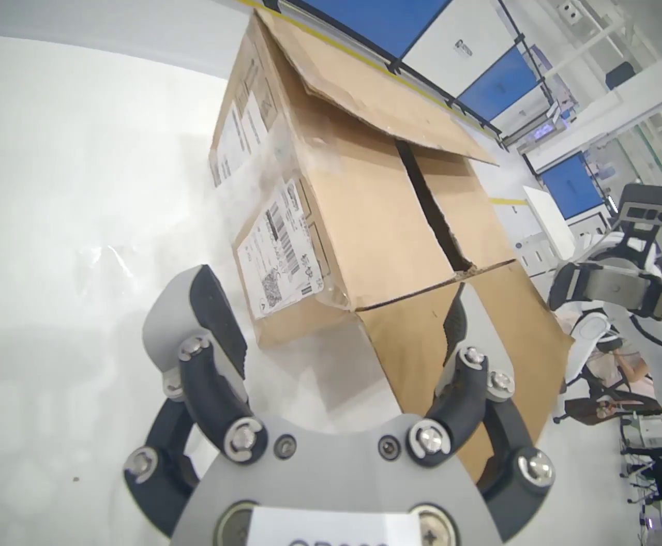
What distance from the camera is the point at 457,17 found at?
7.776 ft

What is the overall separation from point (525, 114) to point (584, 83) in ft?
3.87

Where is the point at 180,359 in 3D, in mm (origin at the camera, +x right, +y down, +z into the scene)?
(-48, 27, 74)

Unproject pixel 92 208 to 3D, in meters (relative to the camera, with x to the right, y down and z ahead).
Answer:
(-0.217, -0.058, 0.208)

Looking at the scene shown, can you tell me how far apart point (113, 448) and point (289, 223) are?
207mm

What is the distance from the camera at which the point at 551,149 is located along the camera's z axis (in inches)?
194.41

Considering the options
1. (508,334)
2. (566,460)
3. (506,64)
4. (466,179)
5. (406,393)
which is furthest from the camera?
(506,64)

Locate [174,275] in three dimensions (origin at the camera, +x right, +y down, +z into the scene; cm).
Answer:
(-15.4, 0.2, 23.0)

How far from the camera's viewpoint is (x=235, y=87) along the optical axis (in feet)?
0.67

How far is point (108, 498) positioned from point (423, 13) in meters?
3.57

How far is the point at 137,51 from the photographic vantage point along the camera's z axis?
1.01 meters

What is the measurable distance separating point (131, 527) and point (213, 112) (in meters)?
0.43

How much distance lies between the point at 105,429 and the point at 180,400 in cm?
16.3

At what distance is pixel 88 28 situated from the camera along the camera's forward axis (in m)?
0.91

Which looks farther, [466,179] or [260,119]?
[466,179]

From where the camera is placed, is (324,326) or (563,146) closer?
(324,326)

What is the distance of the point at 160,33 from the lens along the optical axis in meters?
1.12

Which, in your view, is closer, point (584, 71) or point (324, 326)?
point (324, 326)

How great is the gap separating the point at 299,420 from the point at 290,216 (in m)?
0.21

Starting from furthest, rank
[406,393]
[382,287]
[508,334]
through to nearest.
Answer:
[508,334], [382,287], [406,393]

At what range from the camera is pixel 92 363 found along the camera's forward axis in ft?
0.57

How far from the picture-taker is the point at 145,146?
0.25 m

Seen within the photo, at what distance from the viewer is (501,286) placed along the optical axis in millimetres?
254
